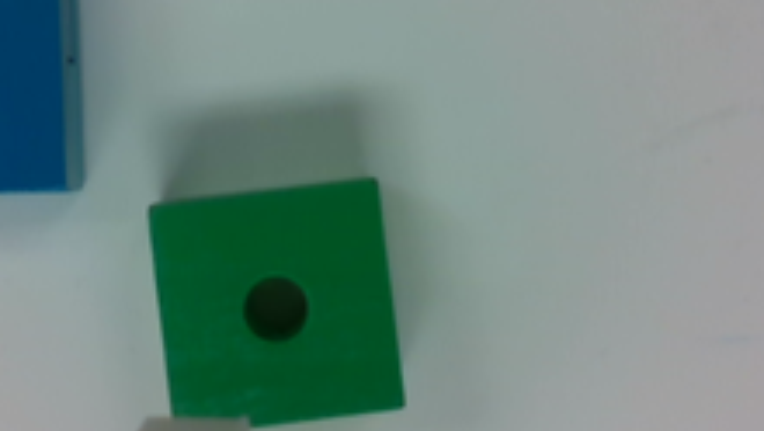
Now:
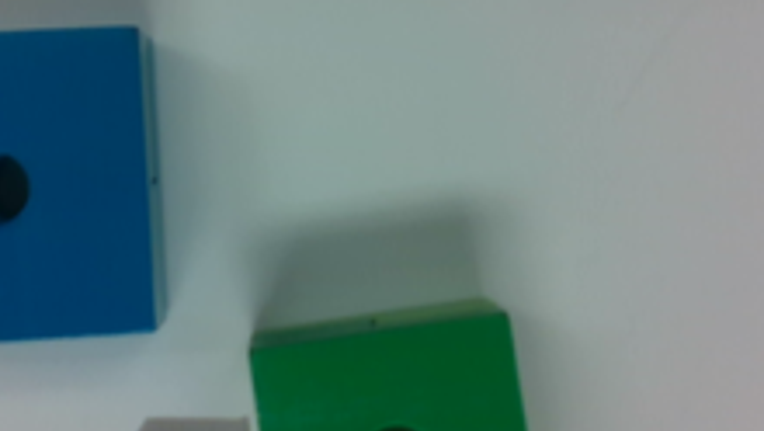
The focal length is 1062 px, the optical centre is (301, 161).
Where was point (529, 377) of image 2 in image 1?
[406, 247]
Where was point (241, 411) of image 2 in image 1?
[144, 266]
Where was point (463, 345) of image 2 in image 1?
[337, 207]
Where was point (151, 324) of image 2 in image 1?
[63, 185]
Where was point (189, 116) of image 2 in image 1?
[108, 7]
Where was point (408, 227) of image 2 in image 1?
[302, 112]
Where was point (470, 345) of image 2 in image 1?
[343, 208]
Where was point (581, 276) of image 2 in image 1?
[455, 159]
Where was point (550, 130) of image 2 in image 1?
[432, 28]
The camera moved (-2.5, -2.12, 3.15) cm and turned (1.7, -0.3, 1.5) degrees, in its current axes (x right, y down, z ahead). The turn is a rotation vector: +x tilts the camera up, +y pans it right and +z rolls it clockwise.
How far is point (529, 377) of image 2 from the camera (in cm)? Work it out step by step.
Same point in image 1: (406, 247)
Lens distortion: small
With the camera's turn undone = (406, 247) rotated by (-1.7, 0.3, -1.5) degrees = (415, 276)
Shift in x = 415 - 529 = -114 px
Pixels from centre = 415 - 301 = 114 px
Depth = (focal length * move right - pixels from centre * move ahead) / shift = (1062 * (-2.5) - 114 * 3.15) / (-114) = (-2655 - 359.1) / (-114) = -3014.1 / (-114) = 26.4 cm
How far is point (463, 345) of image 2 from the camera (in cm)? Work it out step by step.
Same point in image 1: (337, 207)
Lens distortion: small
With the camera's turn undone = (337, 207) rotated by (-1.7, 0.3, -1.5) degrees = (344, 238)
Shift in x = 344 - 463 = -119 px
Pixels from centre = 344 - 301 = 43 px
Depth = (focal length * move right - pixels from centre * move ahead) / shift = (1062 * (-2.5) - 43 * 3.15) / (-119) = (-2655 - 135.45) / (-119) = -2790.45 / (-119) = 23.4 cm
